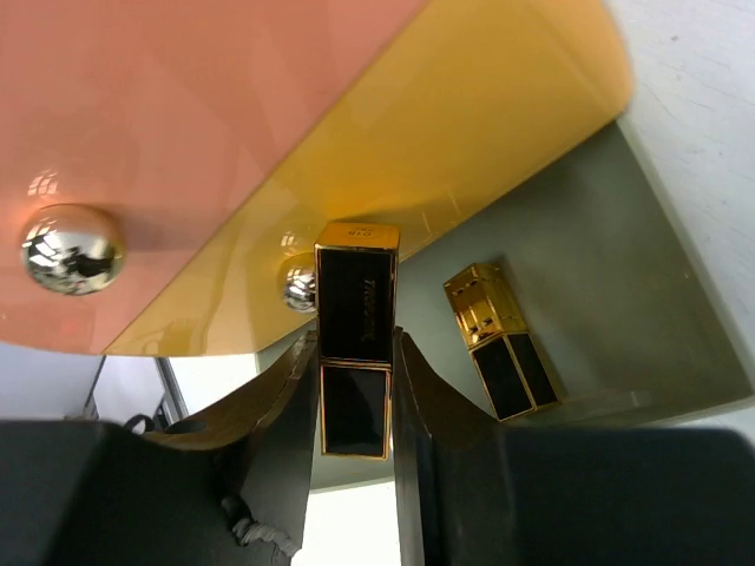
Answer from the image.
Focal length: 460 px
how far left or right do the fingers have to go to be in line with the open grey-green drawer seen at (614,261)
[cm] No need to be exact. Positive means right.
+12

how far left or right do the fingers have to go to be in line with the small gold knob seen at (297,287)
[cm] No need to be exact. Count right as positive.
-2

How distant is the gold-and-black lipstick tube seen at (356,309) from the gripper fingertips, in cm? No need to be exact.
2

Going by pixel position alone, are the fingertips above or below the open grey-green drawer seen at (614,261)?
below

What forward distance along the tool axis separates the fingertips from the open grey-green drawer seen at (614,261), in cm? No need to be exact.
7

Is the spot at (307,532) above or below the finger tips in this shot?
below

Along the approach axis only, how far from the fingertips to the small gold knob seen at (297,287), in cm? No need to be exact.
2

